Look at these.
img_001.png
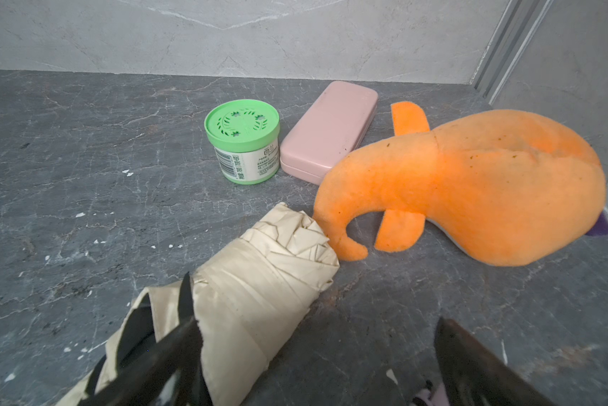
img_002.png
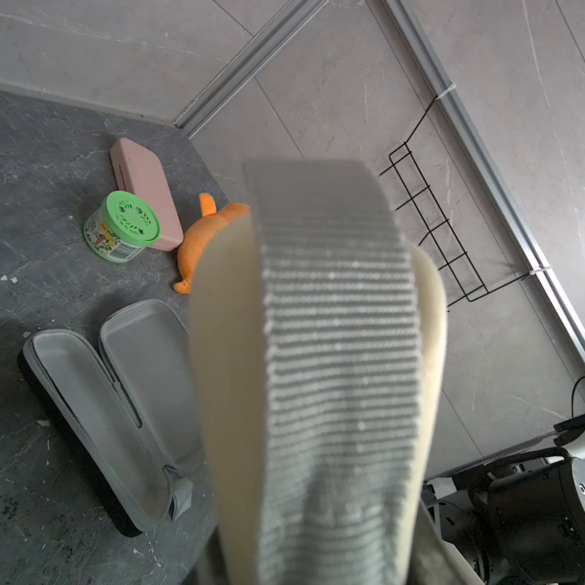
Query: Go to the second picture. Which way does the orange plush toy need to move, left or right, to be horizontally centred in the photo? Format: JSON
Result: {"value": "right"}
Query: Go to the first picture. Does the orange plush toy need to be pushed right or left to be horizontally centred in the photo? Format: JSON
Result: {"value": "left"}
